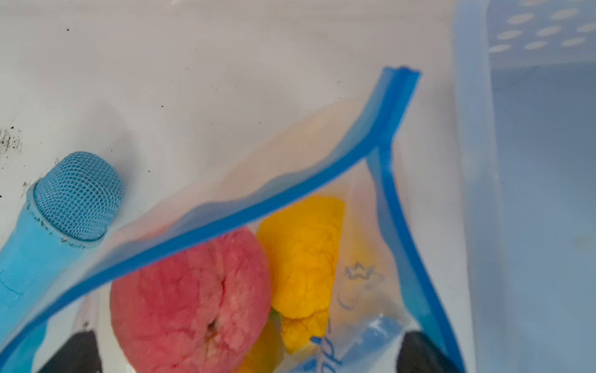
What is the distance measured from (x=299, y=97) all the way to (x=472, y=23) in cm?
10.8

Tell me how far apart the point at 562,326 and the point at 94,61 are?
288mm

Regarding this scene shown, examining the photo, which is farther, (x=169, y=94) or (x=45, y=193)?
(x=169, y=94)

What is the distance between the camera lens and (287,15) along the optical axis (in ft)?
0.78

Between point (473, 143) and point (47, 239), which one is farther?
point (47, 239)

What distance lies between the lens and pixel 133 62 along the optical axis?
0.835 feet

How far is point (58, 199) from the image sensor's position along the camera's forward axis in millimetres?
211

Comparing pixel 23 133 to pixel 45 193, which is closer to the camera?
pixel 45 193

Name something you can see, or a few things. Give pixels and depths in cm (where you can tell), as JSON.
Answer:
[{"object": "open bag", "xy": [368, 281]}, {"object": "zipper", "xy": [244, 211]}, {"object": "peach", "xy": [190, 320], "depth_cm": 14.7}]

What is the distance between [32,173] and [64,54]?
7.9 centimetres

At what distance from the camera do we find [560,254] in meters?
0.21

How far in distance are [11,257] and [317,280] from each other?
0.17m

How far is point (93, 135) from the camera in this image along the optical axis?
0.847ft

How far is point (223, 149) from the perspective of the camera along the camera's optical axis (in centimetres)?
24.1

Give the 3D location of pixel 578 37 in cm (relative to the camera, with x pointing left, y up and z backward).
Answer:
(-11.4, 5.9, -18.3)

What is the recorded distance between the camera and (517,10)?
159 mm

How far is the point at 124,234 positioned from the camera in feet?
0.83

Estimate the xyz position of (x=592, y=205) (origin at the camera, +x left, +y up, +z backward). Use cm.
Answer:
(-12.9, -0.6, -20.9)
